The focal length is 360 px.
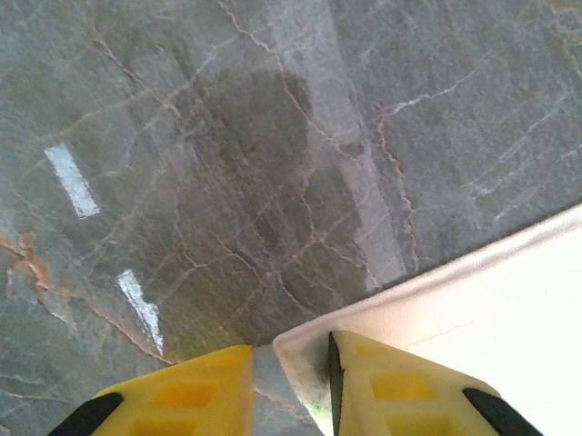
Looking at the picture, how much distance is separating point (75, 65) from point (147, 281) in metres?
0.049

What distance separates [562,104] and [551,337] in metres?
0.066

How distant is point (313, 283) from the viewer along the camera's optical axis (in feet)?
0.298

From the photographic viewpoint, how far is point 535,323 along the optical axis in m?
0.102

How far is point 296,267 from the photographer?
0.293 ft

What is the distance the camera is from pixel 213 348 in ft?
0.303

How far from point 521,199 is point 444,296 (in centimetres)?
3.2

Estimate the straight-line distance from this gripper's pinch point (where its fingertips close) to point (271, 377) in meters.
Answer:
0.010

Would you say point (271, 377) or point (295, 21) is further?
point (271, 377)

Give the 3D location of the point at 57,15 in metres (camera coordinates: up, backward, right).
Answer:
(0.040, -0.070, -0.045)

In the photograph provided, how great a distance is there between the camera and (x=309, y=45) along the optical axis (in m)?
0.077

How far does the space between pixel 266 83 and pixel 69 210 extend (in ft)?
0.172

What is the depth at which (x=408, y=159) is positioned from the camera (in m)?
0.086

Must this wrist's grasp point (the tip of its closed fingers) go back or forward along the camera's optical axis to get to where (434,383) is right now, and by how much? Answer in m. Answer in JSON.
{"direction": "back", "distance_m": 0.028}

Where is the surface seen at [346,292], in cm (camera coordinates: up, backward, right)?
(-1.9, -9.3, 1.6)

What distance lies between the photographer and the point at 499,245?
9.4cm

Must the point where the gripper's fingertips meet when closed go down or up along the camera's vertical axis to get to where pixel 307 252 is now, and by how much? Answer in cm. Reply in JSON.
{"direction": "up", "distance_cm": 2.6}

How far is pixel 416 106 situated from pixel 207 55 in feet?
0.158

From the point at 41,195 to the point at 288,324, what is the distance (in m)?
0.065

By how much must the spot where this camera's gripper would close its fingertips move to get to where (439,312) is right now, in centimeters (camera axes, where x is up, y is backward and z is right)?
(0.9, -0.4, 4.1)

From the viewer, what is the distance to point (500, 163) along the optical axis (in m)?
0.089

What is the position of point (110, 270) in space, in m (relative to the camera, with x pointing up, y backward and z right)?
(-0.012, -0.084, -0.042)

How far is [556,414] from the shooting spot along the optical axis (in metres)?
0.112
